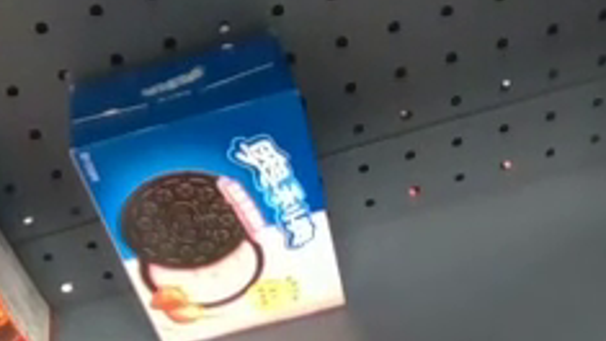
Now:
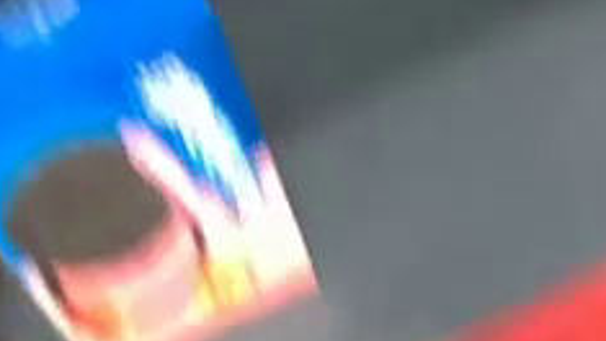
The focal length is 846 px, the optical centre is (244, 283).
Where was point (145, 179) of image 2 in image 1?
out of view
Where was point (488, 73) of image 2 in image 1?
out of view
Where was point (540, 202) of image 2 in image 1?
out of view
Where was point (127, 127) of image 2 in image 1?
out of view
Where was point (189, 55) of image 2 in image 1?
out of view
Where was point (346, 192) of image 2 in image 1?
out of view
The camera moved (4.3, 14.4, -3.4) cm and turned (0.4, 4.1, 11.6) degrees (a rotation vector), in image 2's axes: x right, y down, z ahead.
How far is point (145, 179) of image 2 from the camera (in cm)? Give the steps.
Match in image 1: out of view, so can't triangulate
Estimated depth: about 28.3 cm
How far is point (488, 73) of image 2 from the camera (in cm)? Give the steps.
Match in image 1: out of view, so can't triangulate
Estimated depth: about 39.1 cm
